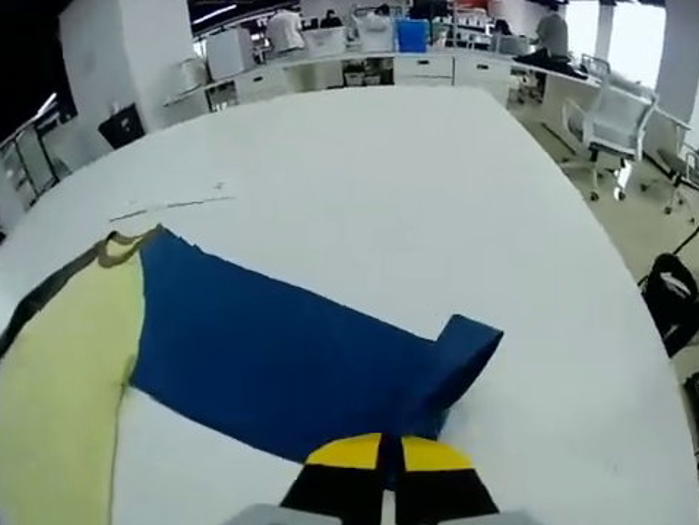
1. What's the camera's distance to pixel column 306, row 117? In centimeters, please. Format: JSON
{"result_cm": 61.2}
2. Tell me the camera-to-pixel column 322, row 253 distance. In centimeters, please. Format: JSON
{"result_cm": 27.3}
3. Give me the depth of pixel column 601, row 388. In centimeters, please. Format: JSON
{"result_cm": 14.0}
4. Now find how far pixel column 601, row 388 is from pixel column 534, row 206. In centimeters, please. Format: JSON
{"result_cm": 21.1}
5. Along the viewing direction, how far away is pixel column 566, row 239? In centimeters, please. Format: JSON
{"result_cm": 24.7}
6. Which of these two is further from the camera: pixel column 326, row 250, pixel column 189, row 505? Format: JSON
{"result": "pixel column 326, row 250"}
